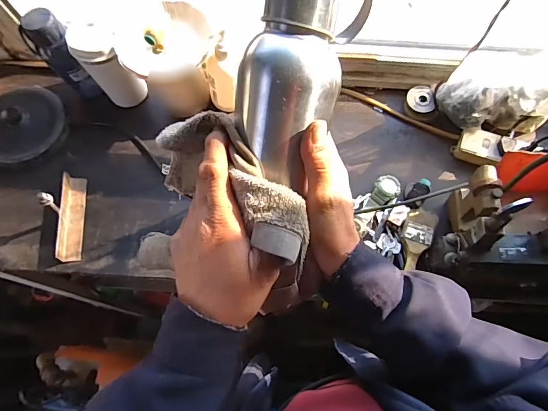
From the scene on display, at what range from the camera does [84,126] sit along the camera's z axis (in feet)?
2.28

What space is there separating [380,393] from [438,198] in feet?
1.38

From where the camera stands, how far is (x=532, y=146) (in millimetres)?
571

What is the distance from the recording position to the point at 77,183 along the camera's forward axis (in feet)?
2.16

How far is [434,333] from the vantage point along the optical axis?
0.975ft

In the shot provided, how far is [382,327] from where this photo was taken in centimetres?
30.7

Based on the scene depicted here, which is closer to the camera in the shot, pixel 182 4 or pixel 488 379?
pixel 488 379

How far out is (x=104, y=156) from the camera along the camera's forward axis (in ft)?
2.27

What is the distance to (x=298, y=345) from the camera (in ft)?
3.63

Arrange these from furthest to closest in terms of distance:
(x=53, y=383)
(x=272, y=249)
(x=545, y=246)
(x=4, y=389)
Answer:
(x=4, y=389) → (x=53, y=383) → (x=545, y=246) → (x=272, y=249)

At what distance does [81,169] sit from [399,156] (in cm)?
54.1

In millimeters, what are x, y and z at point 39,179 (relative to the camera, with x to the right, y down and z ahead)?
(-375, -38, 664)

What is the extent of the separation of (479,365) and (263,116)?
270 mm

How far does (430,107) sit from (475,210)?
23.8 cm

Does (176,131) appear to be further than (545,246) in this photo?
No

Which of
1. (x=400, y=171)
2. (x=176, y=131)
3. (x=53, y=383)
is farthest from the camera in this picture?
(x=53, y=383)

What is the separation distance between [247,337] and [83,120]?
0.73 meters

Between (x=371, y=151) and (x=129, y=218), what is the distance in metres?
0.42

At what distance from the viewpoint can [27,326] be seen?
1169 mm

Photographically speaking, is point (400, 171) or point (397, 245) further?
point (400, 171)

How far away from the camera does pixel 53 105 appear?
27.41 inches

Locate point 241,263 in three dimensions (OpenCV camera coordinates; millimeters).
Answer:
(-23, 45, 289)

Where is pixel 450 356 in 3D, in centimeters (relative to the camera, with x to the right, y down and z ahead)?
(14.8, 12.6, 29.4)
